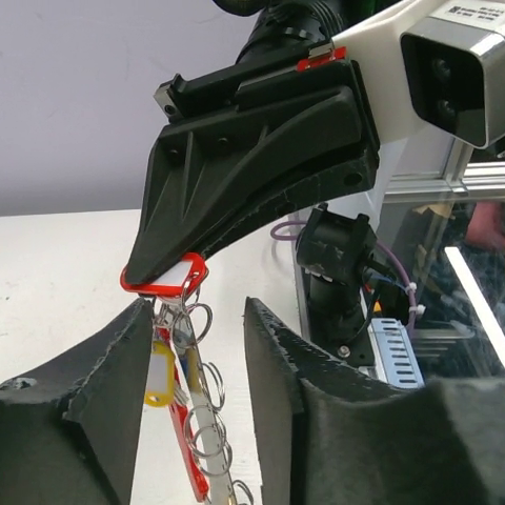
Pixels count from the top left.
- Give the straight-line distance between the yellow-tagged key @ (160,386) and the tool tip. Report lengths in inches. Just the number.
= 2.7
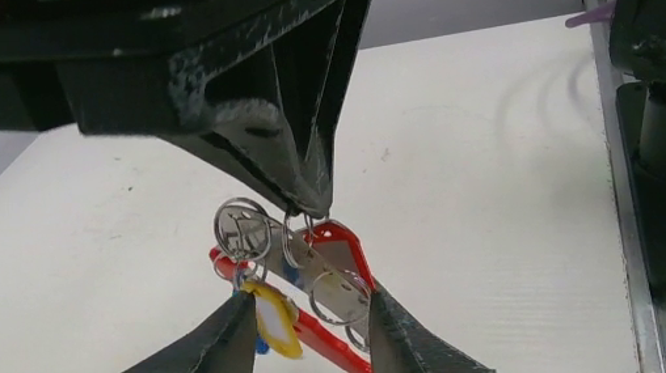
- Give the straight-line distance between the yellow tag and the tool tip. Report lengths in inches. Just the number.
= 1.9
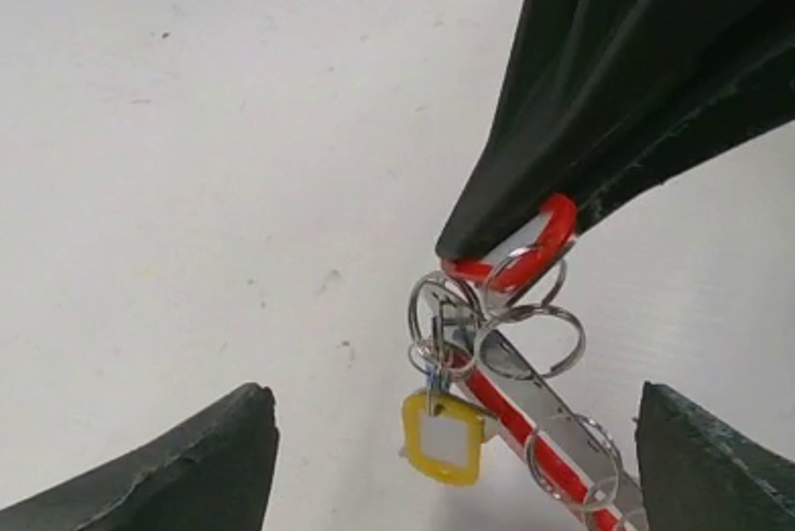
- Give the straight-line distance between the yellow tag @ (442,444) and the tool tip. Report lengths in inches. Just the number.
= 1.9
